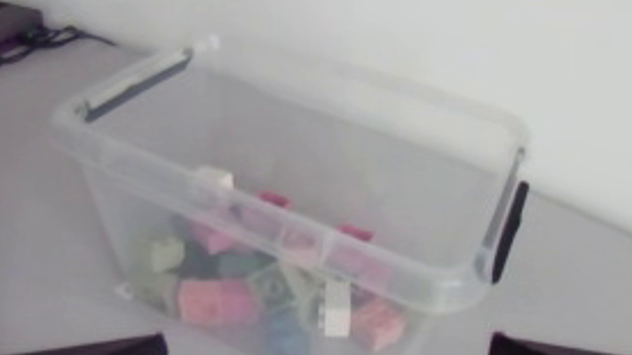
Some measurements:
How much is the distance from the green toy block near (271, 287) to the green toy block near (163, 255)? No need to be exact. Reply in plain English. Between the green toy block near (271, 287) and the green toy block near (163, 255), the distance is 0.09 m.
